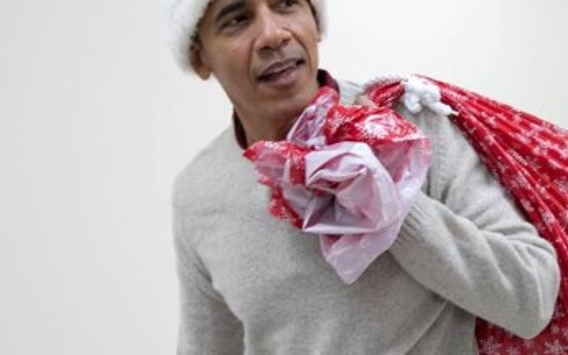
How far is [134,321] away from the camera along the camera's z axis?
6.99 feet

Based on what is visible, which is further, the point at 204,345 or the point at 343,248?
the point at 204,345

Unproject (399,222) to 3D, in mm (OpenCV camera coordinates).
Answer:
(123, 48, 987)

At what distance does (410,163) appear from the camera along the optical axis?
1008 millimetres

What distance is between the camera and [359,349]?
1.14 meters

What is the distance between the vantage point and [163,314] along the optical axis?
2.22m

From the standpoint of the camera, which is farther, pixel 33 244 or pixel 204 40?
pixel 33 244

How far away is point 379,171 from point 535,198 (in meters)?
0.32

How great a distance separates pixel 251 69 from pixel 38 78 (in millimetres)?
830

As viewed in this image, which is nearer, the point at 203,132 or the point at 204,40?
the point at 204,40

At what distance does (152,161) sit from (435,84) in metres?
1.05

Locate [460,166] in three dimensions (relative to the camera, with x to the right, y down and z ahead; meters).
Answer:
(0.22, -0.01, 1.17)

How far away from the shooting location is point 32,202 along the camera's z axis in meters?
1.87

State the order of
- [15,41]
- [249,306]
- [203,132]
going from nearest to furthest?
[249,306], [15,41], [203,132]

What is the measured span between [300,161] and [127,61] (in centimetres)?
115

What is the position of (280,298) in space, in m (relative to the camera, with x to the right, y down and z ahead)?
(0.00, 0.15, 1.17)

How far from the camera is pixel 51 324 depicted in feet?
6.32

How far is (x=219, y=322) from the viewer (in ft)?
4.45

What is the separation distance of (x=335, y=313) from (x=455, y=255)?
20 centimetres

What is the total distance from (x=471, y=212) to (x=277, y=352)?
1.03 feet

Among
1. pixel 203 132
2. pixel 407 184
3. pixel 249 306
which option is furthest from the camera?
pixel 203 132

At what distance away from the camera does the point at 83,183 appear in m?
1.97

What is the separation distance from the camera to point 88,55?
6.40ft
